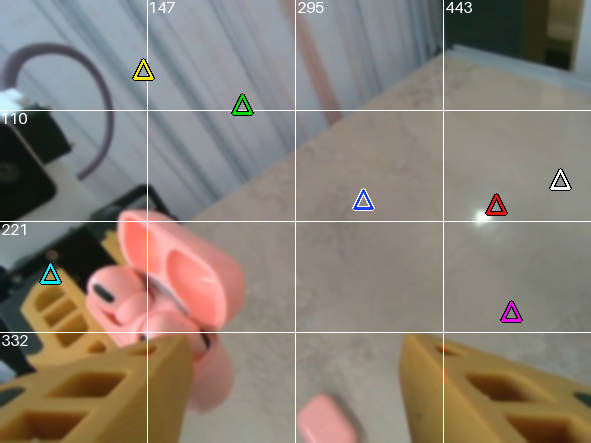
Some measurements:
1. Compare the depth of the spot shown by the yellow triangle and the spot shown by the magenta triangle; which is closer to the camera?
the spot shown by the magenta triangle
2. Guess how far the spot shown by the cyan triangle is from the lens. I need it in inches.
about 6 inches
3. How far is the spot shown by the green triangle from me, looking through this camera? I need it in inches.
about 27 inches
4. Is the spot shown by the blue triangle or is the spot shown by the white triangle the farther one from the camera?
the spot shown by the blue triangle
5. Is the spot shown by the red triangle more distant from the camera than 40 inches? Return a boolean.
false
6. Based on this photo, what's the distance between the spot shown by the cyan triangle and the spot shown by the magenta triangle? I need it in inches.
about 15 inches
